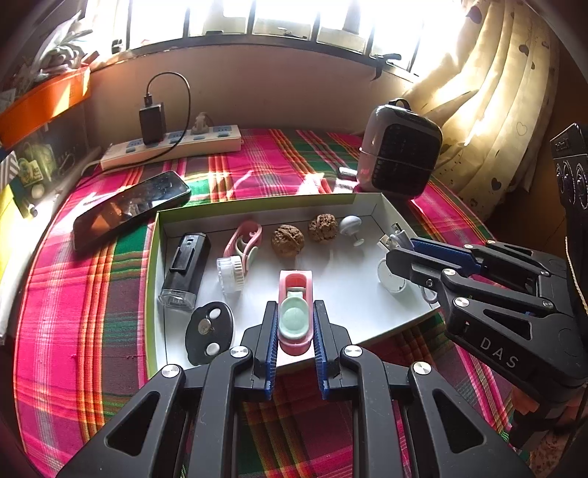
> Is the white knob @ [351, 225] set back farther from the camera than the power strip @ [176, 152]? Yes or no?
No
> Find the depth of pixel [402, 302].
About 19 cm.
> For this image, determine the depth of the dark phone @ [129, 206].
It's roughly 21 cm from the lens.
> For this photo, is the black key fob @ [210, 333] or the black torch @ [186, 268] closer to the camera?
Should be the black key fob.
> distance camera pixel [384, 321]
About 18 cm.
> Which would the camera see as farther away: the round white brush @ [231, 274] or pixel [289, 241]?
I think pixel [289, 241].
